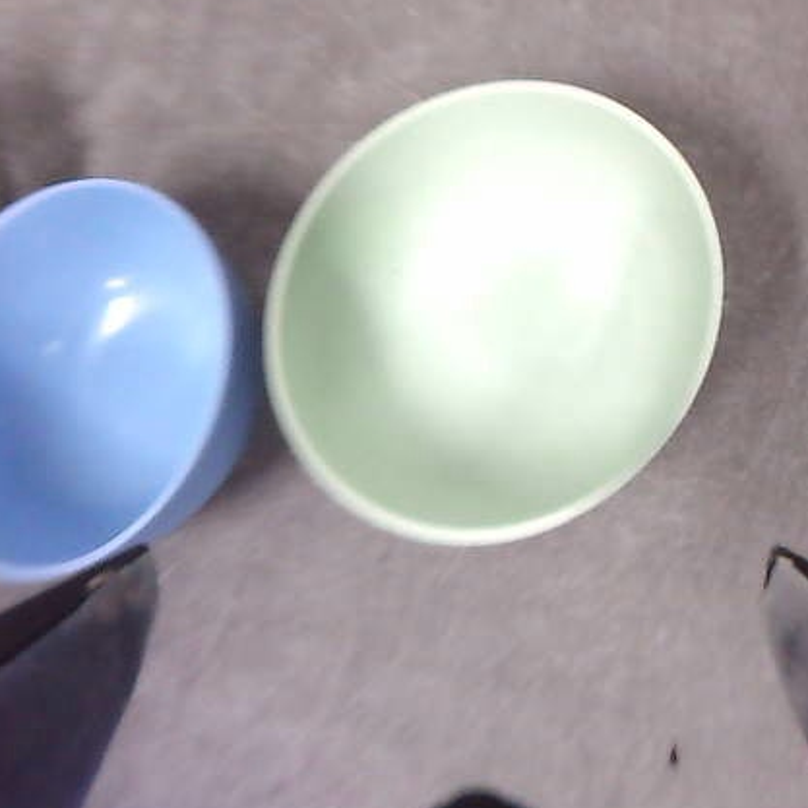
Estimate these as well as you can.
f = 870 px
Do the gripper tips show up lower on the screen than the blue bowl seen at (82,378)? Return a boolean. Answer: True.
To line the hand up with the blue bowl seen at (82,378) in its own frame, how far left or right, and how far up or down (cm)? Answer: Go 15.3 centimeters left and 4.7 centimeters down.
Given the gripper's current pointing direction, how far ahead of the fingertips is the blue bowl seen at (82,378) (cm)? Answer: 21.7 centimeters.
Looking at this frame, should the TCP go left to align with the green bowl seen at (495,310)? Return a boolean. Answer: False
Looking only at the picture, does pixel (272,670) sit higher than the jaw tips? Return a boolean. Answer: False.
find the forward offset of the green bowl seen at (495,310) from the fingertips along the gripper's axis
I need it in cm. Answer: I'd say 18.1 centimeters.
